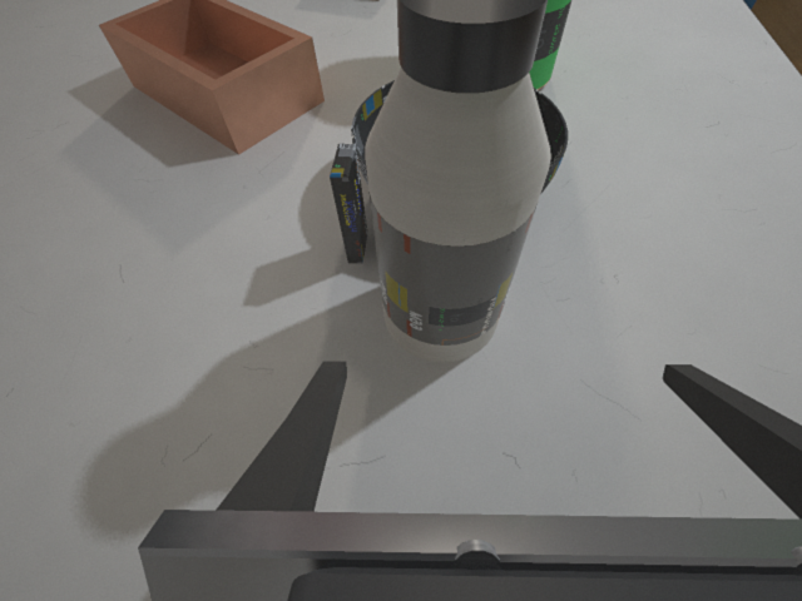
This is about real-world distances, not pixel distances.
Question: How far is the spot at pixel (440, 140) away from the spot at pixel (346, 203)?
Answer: Approx. 8 centimeters.

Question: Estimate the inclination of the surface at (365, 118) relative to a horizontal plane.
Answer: Approx. 84 degrees.

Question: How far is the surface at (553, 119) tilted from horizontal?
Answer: Approx. 86 degrees.

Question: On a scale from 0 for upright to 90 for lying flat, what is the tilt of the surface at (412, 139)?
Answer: Approx. 27 degrees.

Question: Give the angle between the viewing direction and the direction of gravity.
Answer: Approx. 33 degrees.

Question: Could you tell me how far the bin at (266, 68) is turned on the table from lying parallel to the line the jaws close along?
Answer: Approx. 40 degrees.

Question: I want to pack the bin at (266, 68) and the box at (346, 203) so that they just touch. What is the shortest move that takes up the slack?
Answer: Approx. 10 centimeters.

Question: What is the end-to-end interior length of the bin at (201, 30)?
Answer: Approx. 10 centimeters.

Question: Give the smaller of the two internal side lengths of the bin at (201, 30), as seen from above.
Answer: Approx. 6 centimeters.

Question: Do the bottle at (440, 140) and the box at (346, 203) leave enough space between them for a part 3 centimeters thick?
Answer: No.

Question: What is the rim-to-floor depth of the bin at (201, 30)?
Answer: Approx. 3 centimeters.

